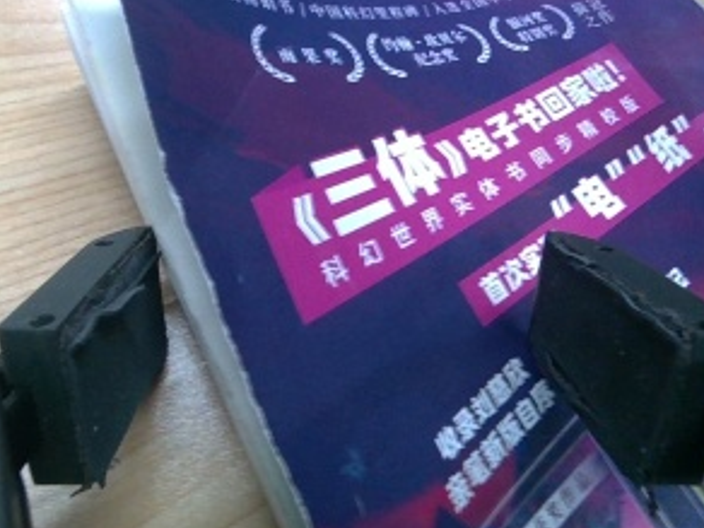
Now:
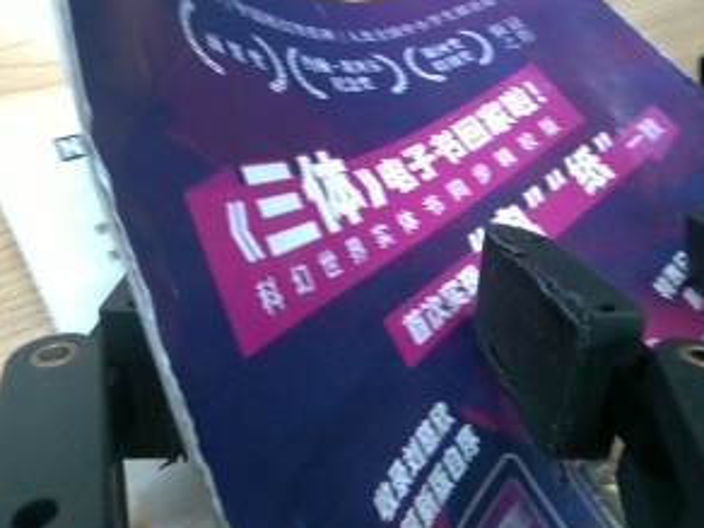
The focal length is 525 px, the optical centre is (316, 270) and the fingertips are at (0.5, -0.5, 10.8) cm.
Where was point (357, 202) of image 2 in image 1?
[435, 174]
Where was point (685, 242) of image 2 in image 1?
out of view
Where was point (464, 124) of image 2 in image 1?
[547, 94]
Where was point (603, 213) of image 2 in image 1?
[681, 191]
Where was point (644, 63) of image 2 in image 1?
out of view
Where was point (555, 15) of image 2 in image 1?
out of view
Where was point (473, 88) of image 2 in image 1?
[556, 60]
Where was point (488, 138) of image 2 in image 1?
[570, 109]
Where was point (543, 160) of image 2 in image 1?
[624, 135]
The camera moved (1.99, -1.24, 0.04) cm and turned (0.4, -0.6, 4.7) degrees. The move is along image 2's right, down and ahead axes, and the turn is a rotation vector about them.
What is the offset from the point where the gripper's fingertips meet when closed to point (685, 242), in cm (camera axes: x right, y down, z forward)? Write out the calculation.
Match in image 1: out of view, so can't triangulate
Depth by eye ≈ 11.7 cm
Right of the camera = (x - centre x) × depth / focal length = (685 - 316) × 11.7 / 525 = 8.2 cm
Down from the camera = (y - centre y) × depth / focal length = (242 - 270) × 11.7 / 525 = -0.6 cm
Offset = (right, down, depth) - fingertips = (8.2, -0.6, 11.7) - (0.5, -0.5, 10.8) = (7.7, -0.1, 0.9) cm
Would the fingertips close on that exact spot? no
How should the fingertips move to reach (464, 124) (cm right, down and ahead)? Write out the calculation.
Match in image 1: (547, 94)
Lens distortion: small
Corrected for the turn = (547, 94) rotated by (-0.4, 0.6, -4.7) degrees = (538, 79)
Parallax in x = 538 - 464 = 74 px
Pixels from centre = 538 - 316 = 222 px
Depth = (focal length × move right - pixels from centre × move ahead) / parallax = (525 × 1.99 - 222 × 0.04) / 74 = (1044.75 - 8.88) / 74 = 1035.87 / 74 = 14.0 cm
Right of the camera = (x - centre x) × depth / focal length = (464 - 316) × 14.0 / 525 = 3.9 cm
Down from the camera = (y - centre y) × depth / focal length = (124 - 270) × 14.0 / 525 = -3.9 cm
Offset = (right, down, depth) - fingertips = (3.9, -3.9, 14.0) - (0.5, -0.5, 10.8) = (3.4, -3.4, 3.2) cm
Would the fingertips close on that exact spot? no
